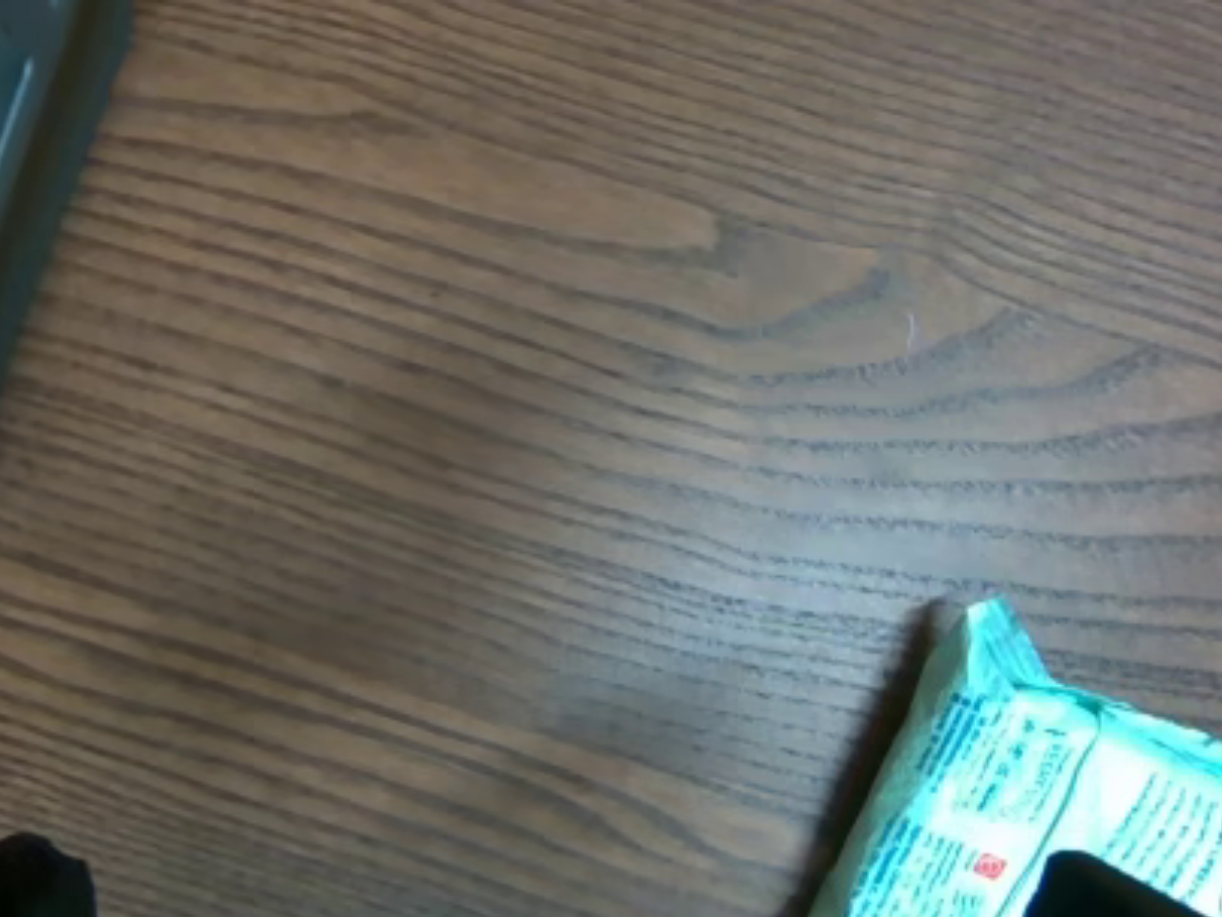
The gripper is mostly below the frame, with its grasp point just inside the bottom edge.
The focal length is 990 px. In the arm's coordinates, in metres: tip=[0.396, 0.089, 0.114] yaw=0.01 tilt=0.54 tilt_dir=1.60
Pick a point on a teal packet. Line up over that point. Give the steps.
Teal packet: pixel (1032, 770)
Going straight down, the gripper lands at: (550, 749)
Offset right in the image ≈ 0.091 m
Offset up in the image ≈ 0.000 m
Image right, in the arm's axes = (cos(yaw), sin(yaw)) = (cos(0.01), sin(0.01)) = (1.000, 0.010)
Image up, in the arm's axes = (-sin(yaw), cos(yaw)) = (-0.010, 1.000)
Move = offset right × image right + offset up × image up = 0.091 × (1.000, 0.010) + 0.000 × (-0.010, 1.000) = (0.091, 0.001) m
New position = tip + move = (0.396, 0.089) + (0.091, 0.001) = (0.487, 0.090) m
Length of the move = √(0.091² + 0.001²) = 0.091 m
Already lined up (within 0.02 m)? 0.091 ≥ 0.02, so no
